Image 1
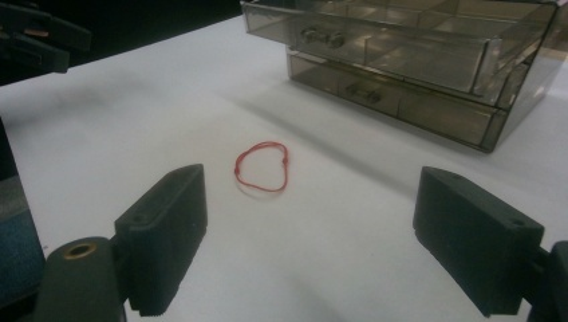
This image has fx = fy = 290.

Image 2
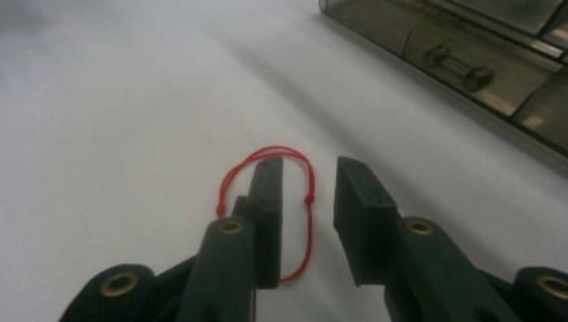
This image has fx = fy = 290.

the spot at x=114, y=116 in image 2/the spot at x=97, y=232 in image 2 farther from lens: spot at x=114, y=116 in image 2
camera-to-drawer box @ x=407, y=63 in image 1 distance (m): 0.180
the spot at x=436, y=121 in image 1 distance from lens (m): 0.244
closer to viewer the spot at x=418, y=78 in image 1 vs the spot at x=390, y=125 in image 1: spot at x=418, y=78 in image 1
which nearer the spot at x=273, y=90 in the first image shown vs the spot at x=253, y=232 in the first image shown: spot at x=253, y=232 in the first image shown
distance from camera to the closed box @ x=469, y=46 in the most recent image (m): 0.149
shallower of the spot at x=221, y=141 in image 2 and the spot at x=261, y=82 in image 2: spot at x=221, y=141 in image 2
